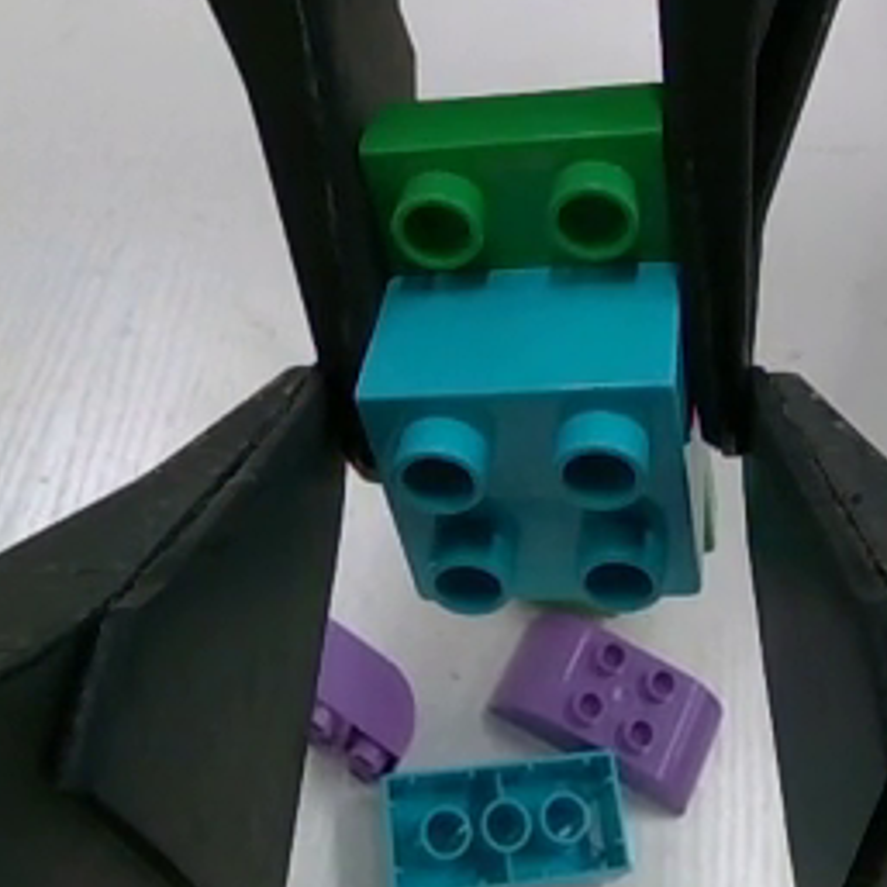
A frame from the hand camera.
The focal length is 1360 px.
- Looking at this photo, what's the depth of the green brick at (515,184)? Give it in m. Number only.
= 0.138
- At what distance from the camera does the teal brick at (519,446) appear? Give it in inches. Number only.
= 5.2
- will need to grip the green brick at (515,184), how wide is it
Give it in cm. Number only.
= 1.8
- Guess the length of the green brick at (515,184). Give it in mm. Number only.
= 31
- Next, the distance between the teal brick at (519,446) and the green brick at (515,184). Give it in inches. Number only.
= 1.0
